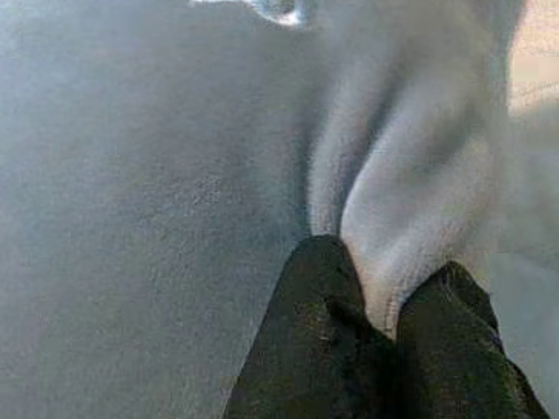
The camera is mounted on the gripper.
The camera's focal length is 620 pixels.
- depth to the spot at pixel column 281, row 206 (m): 0.10
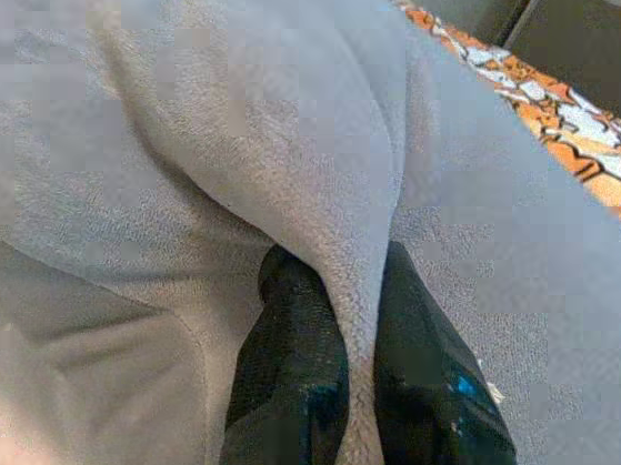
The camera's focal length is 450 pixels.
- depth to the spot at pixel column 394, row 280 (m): 0.07
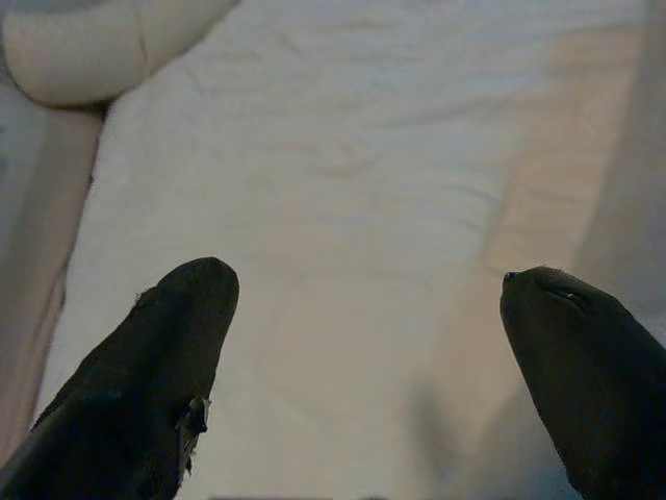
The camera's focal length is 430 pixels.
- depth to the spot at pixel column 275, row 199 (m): 0.46
